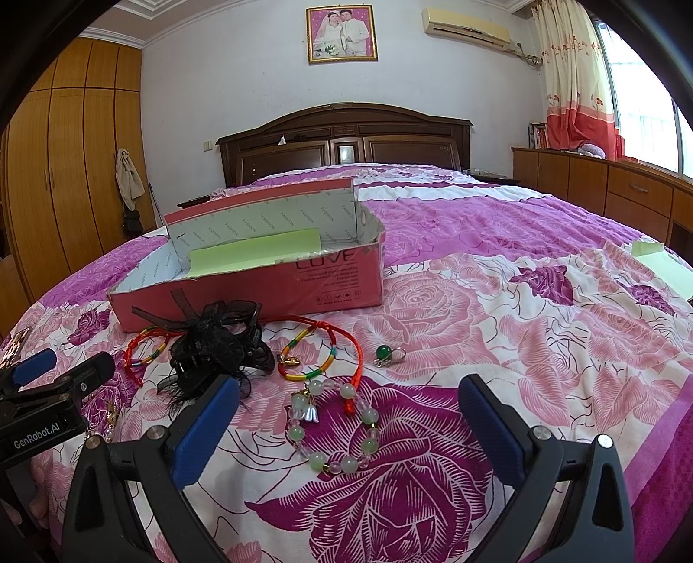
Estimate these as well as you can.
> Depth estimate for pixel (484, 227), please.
Roughly 0.37 metres
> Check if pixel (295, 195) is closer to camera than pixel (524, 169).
Yes
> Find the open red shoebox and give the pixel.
(260, 295)
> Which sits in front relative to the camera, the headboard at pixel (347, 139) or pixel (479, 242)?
Pixel (479, 242)
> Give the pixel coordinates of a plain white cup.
I can't tell, because I don't see any plain white cup.
